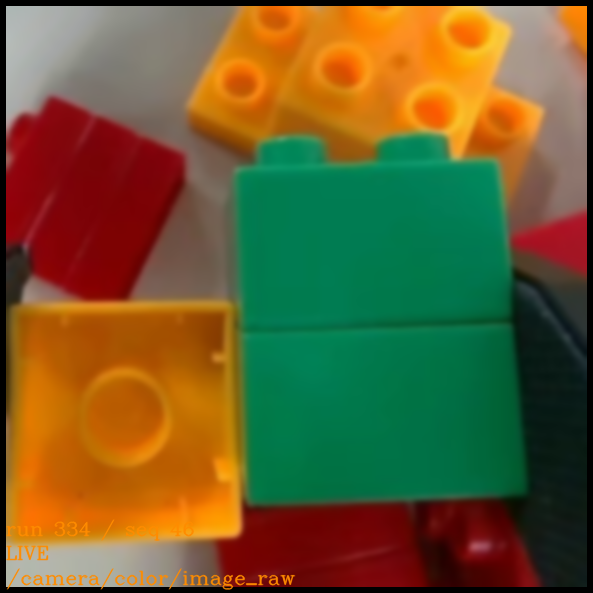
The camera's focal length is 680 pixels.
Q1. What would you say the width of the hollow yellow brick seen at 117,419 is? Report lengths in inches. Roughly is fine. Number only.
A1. 1

